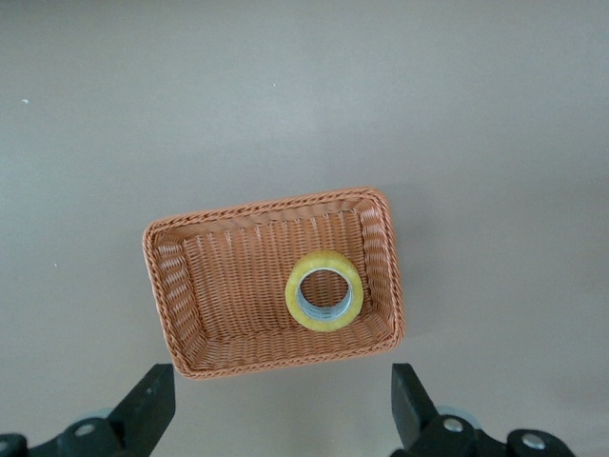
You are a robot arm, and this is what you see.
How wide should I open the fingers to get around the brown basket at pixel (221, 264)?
24.1 centimetres.
